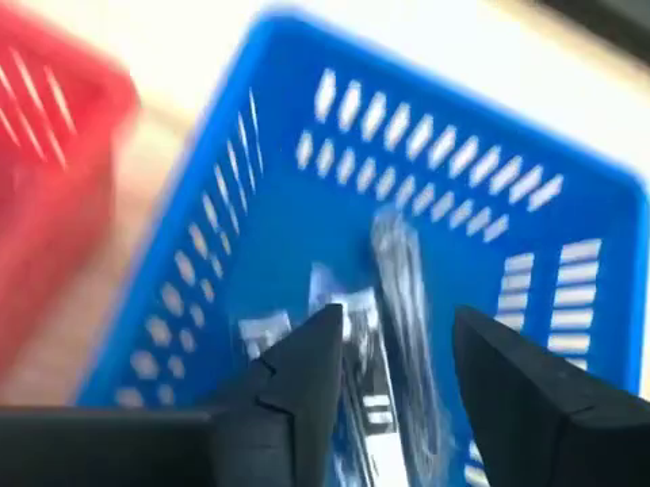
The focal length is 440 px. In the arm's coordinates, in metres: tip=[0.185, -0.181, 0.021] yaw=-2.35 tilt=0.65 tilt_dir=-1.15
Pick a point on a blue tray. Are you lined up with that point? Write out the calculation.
Blue tray: at (477, 177)
Spot straight below the gripper: (369, 328)
Error right in the picture ≈ 0.026 m
Error up in the picture ≈ 0.044 m
Picture right, in the arm's axes = (cos(yaw), sin(yaw)) = (cos(-2.35), sin(-2.35)) = (-0.703, -0.711)
Picture up, in the arm's axes = (-sin(yaw), cos(yaw)) = (0.711, -0.703)
Move = error right * picture right + error up * picture up = 0.026 * (-0.703, -0.711) + 0.044 * (0.711, -0.703) = (0.013, -0.049) m
Target = tip + move = (0.185, -0.181) + (0.013, -0.049) = (0.198, -0.230) m
Length of the move = sqrt(0.013^2 + (-0.049)^2) = 0.051 m
Lined up (within 0.02 m)? 0.051 >= 0.02, so no
